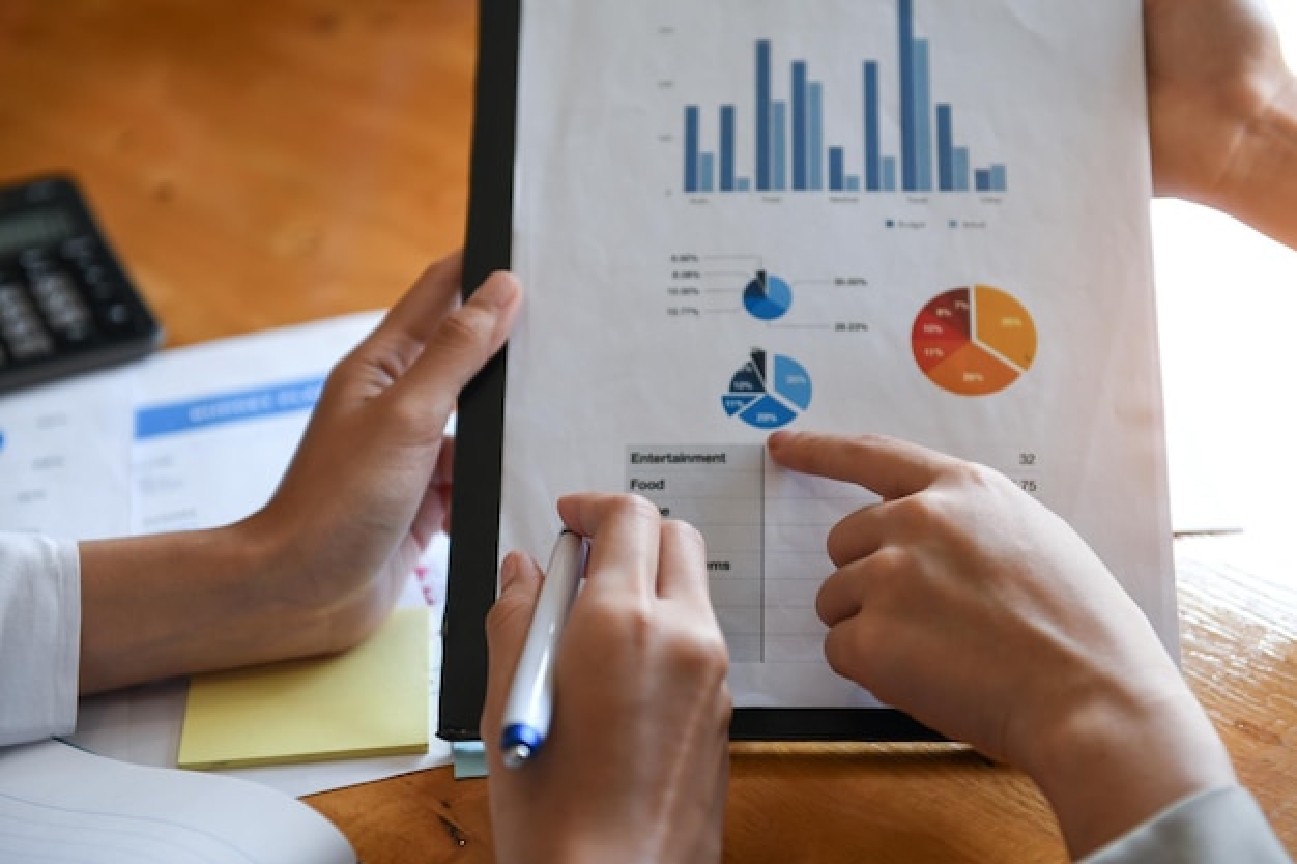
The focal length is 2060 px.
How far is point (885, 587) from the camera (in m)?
0.867
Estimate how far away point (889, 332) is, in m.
0.962
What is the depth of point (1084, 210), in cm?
97.5
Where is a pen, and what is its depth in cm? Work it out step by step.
Pixel: (541, 655)
Edge pixels: (512, 767), (572, 533)
Apparent size = √((572 − 512)² + (767 − 533)²) = 242 px
True size ≈ 9.5 cm
Depth = focal length × true size / apparent size = 2060 × 9.5 / 242 = 80.9 cm
